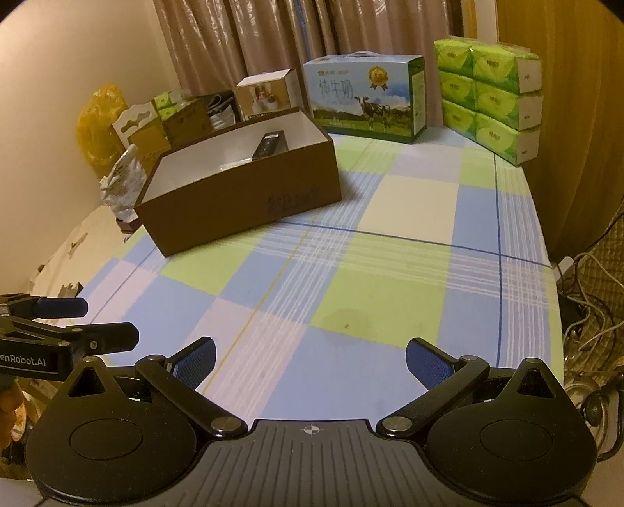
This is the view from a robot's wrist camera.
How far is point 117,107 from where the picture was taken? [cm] 117.3cm
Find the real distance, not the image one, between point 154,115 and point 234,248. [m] 1.457m
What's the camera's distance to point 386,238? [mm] 411mm
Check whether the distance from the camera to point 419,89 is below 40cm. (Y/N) N
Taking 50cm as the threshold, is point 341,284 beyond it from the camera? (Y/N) N
